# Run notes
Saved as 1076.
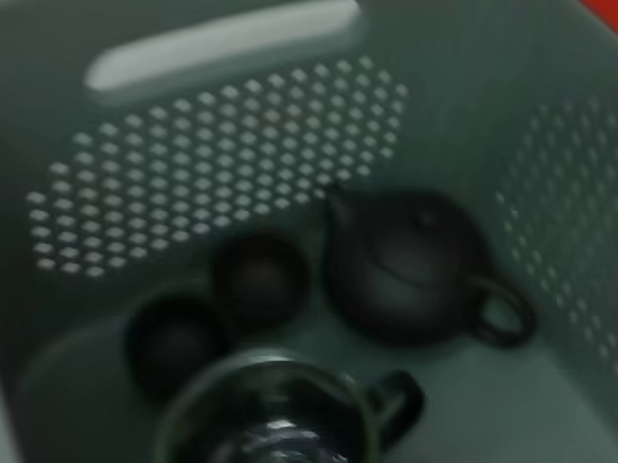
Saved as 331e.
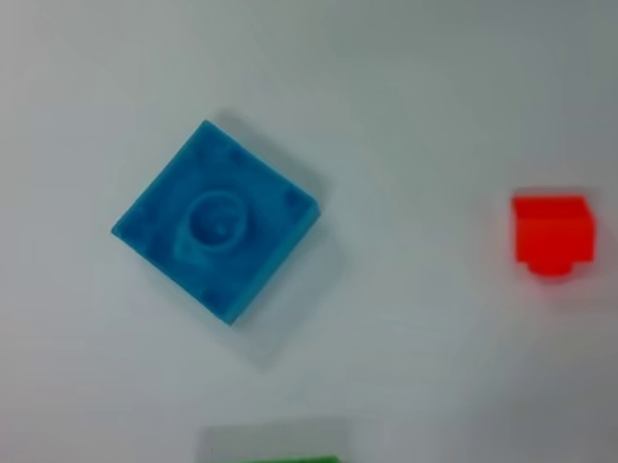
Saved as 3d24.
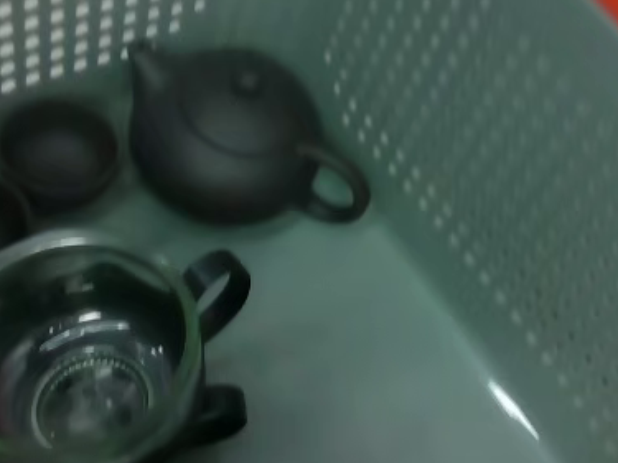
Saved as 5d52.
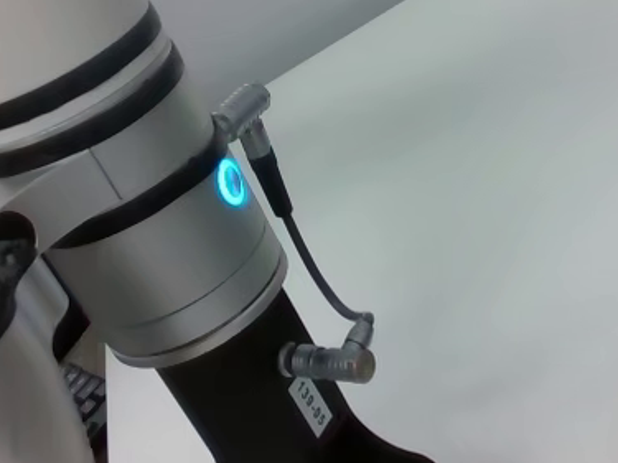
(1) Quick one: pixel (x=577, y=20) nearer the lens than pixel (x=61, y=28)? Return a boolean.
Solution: false
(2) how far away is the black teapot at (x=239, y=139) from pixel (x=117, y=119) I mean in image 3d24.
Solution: 0.068 m
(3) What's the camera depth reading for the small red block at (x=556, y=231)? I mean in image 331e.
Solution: 0.198 m
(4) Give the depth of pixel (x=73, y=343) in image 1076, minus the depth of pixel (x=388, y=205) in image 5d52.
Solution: -0.087 m
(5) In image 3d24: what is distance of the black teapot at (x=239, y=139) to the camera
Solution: 0.390 m
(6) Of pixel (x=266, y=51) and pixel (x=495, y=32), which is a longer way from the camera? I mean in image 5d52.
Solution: pixel (x=266, y=51)
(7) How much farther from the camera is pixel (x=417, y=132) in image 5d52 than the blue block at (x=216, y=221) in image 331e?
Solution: 0.364 m
